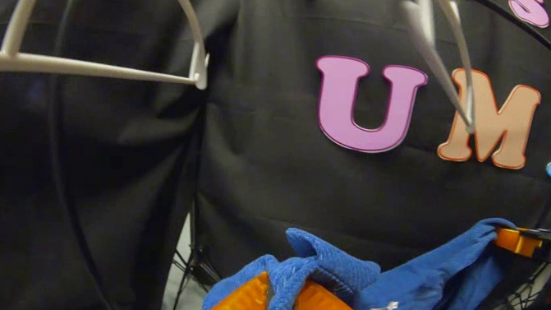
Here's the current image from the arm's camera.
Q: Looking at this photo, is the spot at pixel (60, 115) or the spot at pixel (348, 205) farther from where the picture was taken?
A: the spot at pixel (348, 205)
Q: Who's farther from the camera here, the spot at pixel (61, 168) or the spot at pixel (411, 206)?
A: the spot at pixel (411, 206)
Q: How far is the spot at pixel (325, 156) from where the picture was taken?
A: 71.3 cm
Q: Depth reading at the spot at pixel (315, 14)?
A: 64.2 cm
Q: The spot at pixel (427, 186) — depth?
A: 63.8 cm
